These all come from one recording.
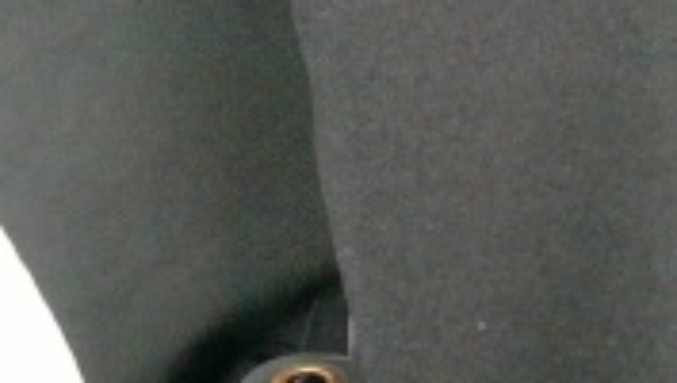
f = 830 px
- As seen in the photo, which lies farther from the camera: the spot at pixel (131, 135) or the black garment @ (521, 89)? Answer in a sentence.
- The more distant is the spot at pixel (131, 135).
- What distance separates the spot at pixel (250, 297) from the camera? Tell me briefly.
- Roughly 5.7 inches from the viewpoint.
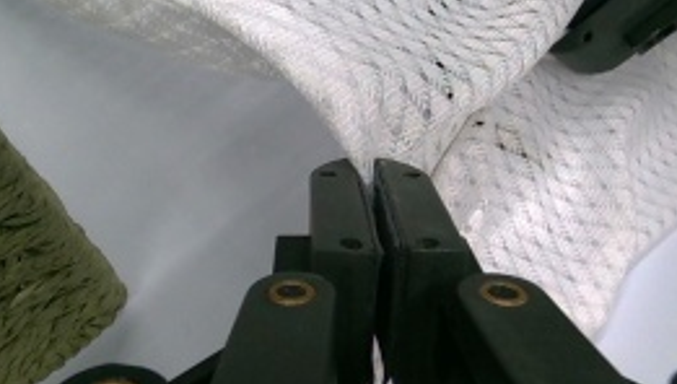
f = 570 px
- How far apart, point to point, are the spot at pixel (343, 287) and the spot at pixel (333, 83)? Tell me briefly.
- Best guess: 3.1 inches.
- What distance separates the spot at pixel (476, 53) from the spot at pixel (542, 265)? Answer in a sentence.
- The distance is about 2.6 inches.
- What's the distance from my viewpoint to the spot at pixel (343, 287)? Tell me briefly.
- About 3.2 inches.
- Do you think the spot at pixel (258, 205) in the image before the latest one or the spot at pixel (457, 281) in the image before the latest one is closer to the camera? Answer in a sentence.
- The spot at pixel (457, 281) in the image before the latest one is closer to the camera.
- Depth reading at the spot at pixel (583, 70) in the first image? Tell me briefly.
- About 2.5 inches.
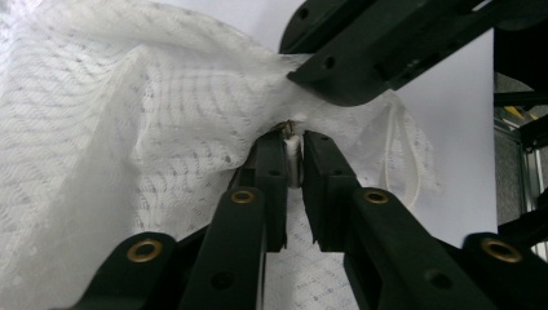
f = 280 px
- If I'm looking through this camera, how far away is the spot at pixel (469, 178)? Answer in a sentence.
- The spot at pixel (469, 178) sits about 6.1 inches away.
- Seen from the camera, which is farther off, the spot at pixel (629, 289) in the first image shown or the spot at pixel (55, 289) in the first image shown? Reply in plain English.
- Looks like the spot at pixel (55, 289) in the first image shown.
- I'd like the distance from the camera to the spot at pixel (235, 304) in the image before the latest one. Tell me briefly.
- Looks like 6.0 inches.
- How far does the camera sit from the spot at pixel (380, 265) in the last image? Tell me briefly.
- 1.8 inches or so.
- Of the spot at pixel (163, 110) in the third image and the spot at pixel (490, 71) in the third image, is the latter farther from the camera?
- yep
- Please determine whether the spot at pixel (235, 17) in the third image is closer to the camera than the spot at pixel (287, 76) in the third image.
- nope
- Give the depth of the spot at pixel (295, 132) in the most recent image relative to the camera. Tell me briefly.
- Close to 4.1 inches.
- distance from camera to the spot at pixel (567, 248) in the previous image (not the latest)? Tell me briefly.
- Around 6.8 inches.
